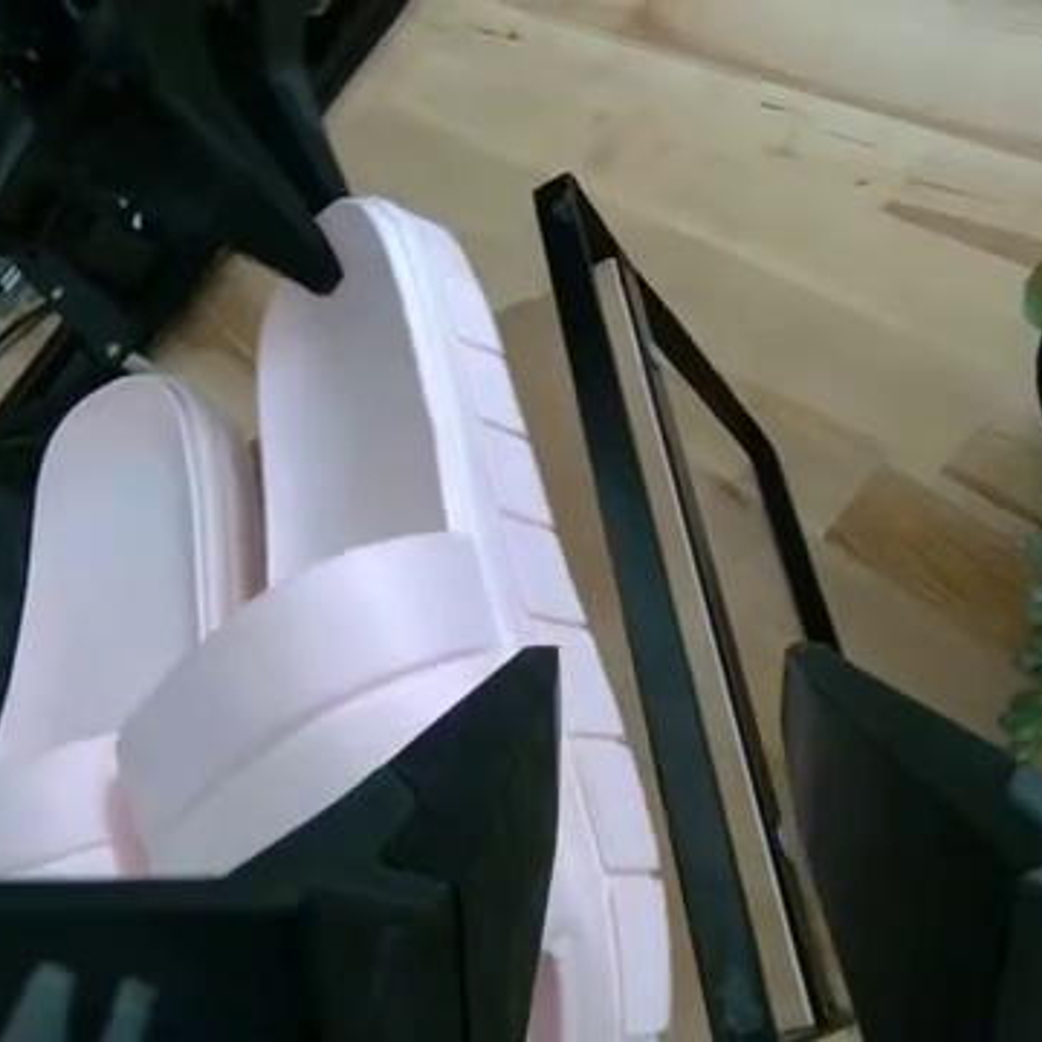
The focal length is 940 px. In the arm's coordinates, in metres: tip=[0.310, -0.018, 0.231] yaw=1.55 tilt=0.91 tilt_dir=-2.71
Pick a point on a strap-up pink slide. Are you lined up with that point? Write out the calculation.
Strap-up pink slide: at (212, 704)
Spot straight below the gripper: (991, 857)
Error right in the picture ≈ -0.108 m
Error up in the picture ≈ 0.014 m
Picture right, in the arm's axes = (cos(yaw), sin(yaw)) = (cos(1.55), sin(1.55)) = (0.021, 1.000)
Picture up, in the arm's axes = (-sin(yaw), cos(yaw)) = (-1.000, 0.021)
Move = error right × picture right + error up × picture up = -0.108 × (0.021, 1.000) + 0.014 × (-1.000, 0.021) = (-0.016, -0.108) m
New position = tip + move = (0.310, -0.018) + (-0.016, -0.108) = (0.294, -0.126) m
Distance to move = √((-0.016)² + (-0.108)²) = 0.109 m
Lined up (within 0.02 m)? 0.109 ≥ 0.02, so no
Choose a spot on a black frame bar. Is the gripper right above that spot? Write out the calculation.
Black frame bar: at (580, 241)
Spot straight below the gripper: (991, 857)
Error right in the picture ≈ -0.048 m
Error up in the picture ≈ 0.129 m
Picture right, in the arm's axes = (cos(yaw), sin(yaw)) = (cos(1.55), sin(1.55)) = (0.021, 1.000)
Picture up, in the arm's axes = (-sin(yaw), cos(yaw)) = (-1.000, 0.021)
Move = error right × picture right + error up × picture up = -0.048 × (0.021, 1.000) + 0.129 × (-1.000, 0.021) = (-0.130, -0.045) m
New position = tip + move = (0.310, -0.018) + (-0.130, -0.045) = (0.180, -0.063) m
Distance to move = √((-0.130)² + (-0.045)²) = 0.138 m
Lined up (within 0.02 m)? 0.138 ≥ 0.02, so no
